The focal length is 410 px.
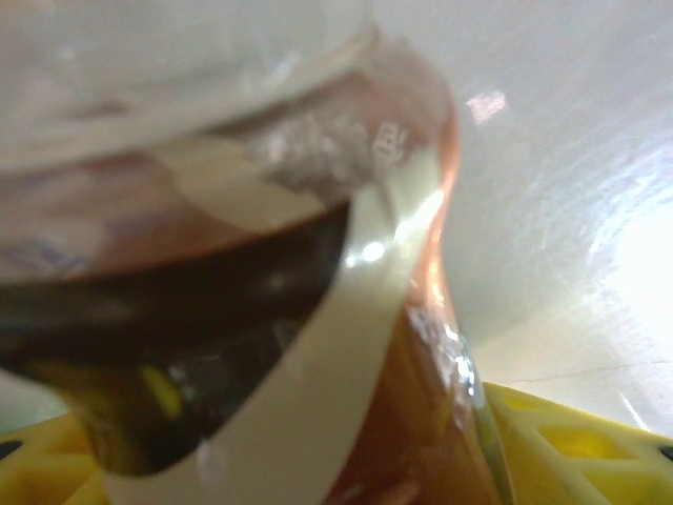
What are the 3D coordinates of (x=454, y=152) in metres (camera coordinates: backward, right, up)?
(-0.068, 0.020, 0.017)

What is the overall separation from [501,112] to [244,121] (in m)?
0.041

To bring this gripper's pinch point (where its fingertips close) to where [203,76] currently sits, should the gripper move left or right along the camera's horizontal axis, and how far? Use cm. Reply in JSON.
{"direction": "left", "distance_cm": 2.2}

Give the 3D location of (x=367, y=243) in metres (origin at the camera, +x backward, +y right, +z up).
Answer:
(-0.077, 0.006, 0.002)

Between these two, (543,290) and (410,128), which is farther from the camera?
(543,290)

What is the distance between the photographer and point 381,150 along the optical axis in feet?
0.232

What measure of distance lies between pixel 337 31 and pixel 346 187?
2.5 cm

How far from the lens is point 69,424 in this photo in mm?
70

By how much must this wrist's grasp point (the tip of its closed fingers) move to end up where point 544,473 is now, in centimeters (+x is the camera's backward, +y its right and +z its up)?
(3.4, 2.9, 0.1)

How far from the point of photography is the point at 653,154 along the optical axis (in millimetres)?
71

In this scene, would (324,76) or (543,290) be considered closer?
(324,76)

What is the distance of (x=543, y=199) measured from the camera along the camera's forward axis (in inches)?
2.95

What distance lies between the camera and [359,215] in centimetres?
7.5

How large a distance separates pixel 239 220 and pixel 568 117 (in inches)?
2.27

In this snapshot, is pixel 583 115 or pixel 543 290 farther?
pixel 543 290

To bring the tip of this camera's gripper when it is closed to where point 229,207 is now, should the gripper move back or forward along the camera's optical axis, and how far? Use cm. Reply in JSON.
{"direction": "back", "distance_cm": 2.0}

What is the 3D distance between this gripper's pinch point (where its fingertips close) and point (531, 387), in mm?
57

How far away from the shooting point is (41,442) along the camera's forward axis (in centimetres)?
6.4

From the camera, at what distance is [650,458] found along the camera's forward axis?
0.061m

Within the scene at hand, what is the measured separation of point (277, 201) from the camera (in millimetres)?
73

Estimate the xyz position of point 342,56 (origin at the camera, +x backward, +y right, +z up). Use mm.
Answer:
(-64, 1, 31)

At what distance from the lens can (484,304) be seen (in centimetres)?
9.0

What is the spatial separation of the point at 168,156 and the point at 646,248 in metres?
0.096

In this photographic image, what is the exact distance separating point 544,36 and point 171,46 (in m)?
0.054
